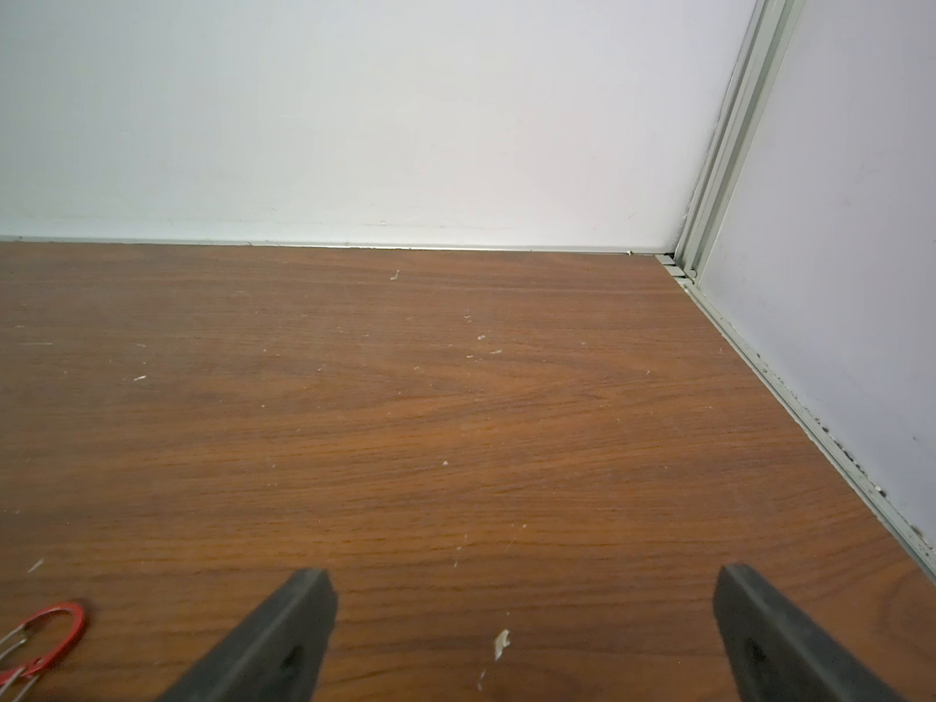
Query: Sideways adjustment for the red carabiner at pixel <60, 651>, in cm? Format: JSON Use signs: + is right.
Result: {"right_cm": -18.3}
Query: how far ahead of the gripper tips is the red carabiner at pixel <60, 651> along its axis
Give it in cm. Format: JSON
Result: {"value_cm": 2.7}
